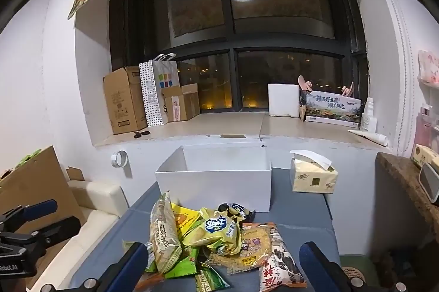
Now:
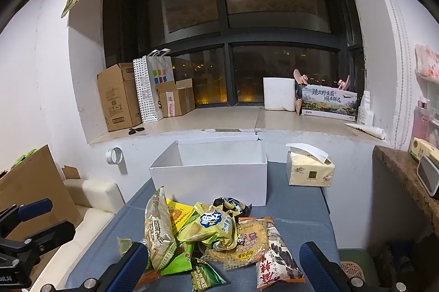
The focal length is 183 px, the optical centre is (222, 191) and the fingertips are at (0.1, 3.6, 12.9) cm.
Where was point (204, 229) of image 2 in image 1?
[209, 233]
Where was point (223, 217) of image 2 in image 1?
[228, 223]
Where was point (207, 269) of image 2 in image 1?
[211, 273]
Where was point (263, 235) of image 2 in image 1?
[267, 240]
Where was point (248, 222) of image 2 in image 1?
[252, 227]
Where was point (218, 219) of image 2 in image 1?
[223, 225]
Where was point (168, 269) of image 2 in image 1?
[173, 272]
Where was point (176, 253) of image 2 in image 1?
[181, 256]
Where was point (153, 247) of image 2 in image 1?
[159, 251]
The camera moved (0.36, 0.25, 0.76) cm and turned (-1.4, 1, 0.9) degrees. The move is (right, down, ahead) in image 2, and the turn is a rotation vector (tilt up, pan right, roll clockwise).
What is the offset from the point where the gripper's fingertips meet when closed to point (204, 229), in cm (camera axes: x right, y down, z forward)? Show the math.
In image 1: (209, 233)
Lens distortion: small
Without the rotation = (209, 233) rotated by (1.4, -1, -0.9) degrees = (206, 229)
Parallax in x = 206 - 204 = 2 px, too small to triangulate
Depth ≈ 28.9 cm
Right of the camera = (x - centre x) * depth / focal length = (204 - 222) * 28.9 / 183 = -2.8 cm
Down from the camera = (y - centre y) * depth / focal length = (229 - 191) * 28.9 / 183 = 6.0 cm
Offset = (right, down, depth) - fingertips = (-2.8, 6.0, 28.9) - (0.1, 3.6, 12.9) = (-2.9, 2.4, 16.0) cm
Would the fingertips close on that exact spot? no
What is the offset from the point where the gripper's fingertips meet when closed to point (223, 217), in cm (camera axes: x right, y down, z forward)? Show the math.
In image 1: (228, 223)
Lens distortion: small
Without the rotation = (228, 223) rotated by (1.4, -1, -0.9) degrees = (225, 218)
Parallax in x = 225 - 223 = 2 px, too small to triangulate
Depth ≈ 30.4 cm
Right of the camera = (x - centre x) * depth / focal length = (223 - 222) * 30.4 / 183 = 0.2 cm
Down from the camera = (y - centre y) * depth / focal length = (217 - 191) * 30.4 / 183 = 4.3 cm
Offset = (right, down, depth) - fingertips = (0.2, 4.3, 30.4) - (0.1, 3.6, 12.9) = (0.1, 0.7, 17.5) cm
Would the fingertips close on that exact spot? no
